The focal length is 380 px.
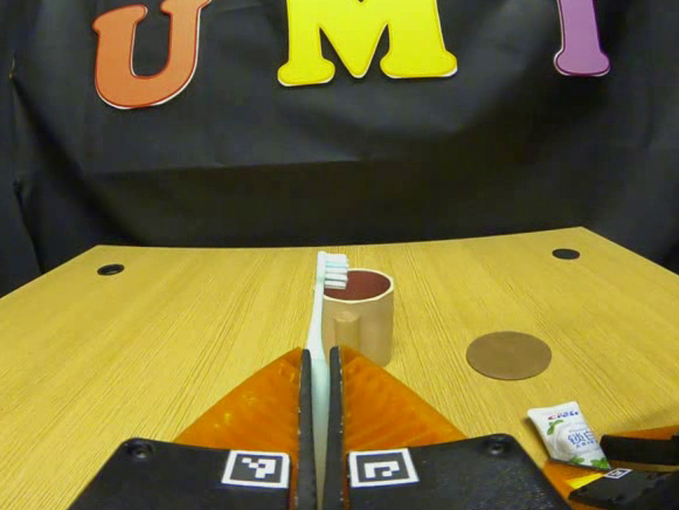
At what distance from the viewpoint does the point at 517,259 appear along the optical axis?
567mm

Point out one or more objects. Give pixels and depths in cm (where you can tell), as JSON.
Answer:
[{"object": "round coaster", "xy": [510, 353], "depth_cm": 34.6}, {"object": "toothbrush", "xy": [317, 328]}, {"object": "toothpaste", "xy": [569, 432], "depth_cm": 21.2}]

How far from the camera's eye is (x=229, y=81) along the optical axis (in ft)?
2.008

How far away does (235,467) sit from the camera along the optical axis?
2.74 inches

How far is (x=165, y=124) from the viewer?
636mm

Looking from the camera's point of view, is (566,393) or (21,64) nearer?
(566,393)

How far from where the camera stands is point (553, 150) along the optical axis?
646 millimetres

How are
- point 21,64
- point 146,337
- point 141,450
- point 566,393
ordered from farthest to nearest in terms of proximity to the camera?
point 21,64 → point 146,337 → point 566,393 → point 141,450

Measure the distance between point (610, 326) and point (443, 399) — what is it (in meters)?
0.236

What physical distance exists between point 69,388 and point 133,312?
176 mm

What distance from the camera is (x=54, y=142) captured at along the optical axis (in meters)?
0.626

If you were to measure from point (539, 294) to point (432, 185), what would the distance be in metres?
0.321

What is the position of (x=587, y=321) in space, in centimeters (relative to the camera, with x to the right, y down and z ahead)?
(29.5, 10.2, 37.3)

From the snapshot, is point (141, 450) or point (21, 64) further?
point (21, 64)

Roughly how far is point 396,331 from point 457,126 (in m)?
0.445

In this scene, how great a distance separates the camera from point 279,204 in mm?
689

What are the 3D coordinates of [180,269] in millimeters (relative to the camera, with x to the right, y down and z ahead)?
(-267, 35, 593)

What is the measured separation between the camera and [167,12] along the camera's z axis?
1.828 ft
